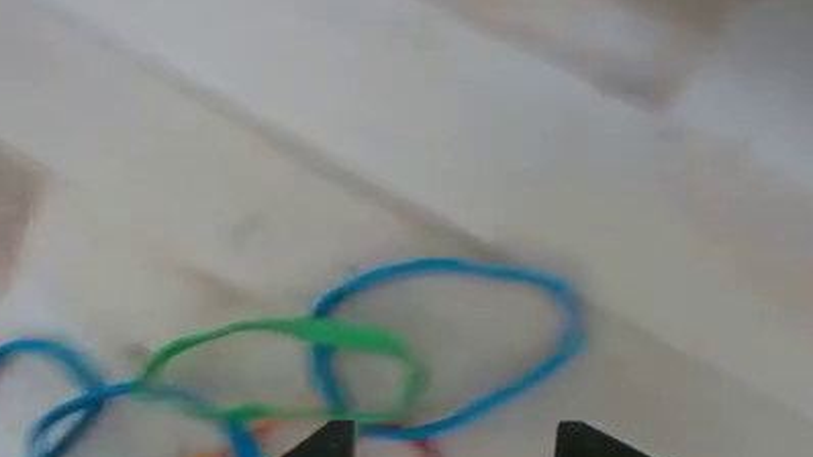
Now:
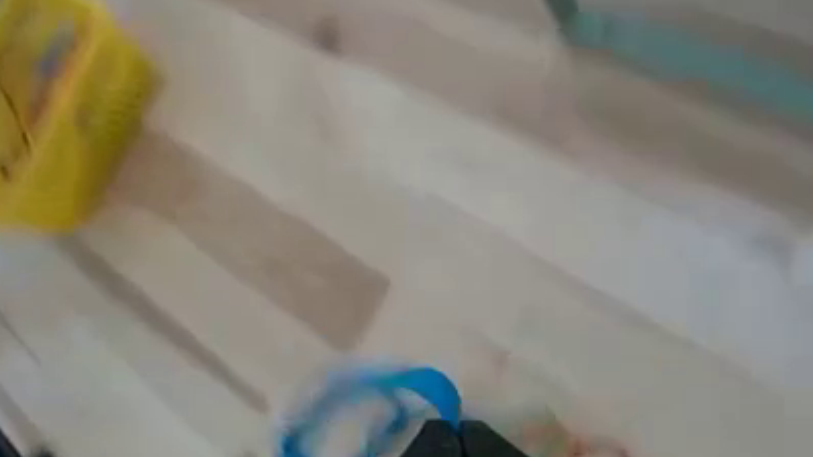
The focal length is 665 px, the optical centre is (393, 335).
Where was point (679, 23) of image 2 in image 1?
out of view
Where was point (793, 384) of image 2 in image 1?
[669, 317]
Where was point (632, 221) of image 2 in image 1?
[410, 39]
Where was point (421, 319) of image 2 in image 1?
[98, 231]
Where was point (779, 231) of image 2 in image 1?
[653, 48]
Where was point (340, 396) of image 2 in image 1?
[1, 361]
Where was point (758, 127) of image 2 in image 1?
out of view
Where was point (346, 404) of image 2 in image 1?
[12, 373]
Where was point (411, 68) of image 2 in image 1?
out of view
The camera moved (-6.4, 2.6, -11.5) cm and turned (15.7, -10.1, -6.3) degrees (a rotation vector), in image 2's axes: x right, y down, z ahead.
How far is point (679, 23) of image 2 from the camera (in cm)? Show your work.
Same point in image 1: out of view, so can't triangulate
Depth by eye ≈ 28.8 cm
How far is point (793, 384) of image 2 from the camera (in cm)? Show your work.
Same point in image 1: (669, 317)
Lens distortion: small
With the camera's turn undone = (669, 317) rotated by (-15.7, 10.1, 6.3) degrees = (824, 553)
Shift in y = 553 − 384 = 169 px
Pixels from centre = 553 − 335 = 218 px
Depth = (focal length × move down − pixels from centre × move ahead) ÷ shift = (665 × 2.6 − 218 × (-11.5)) ÷ 169 = (1729 − (-2507)) ÷ 169 = 4236 ÷ 169 = 25.1 cm
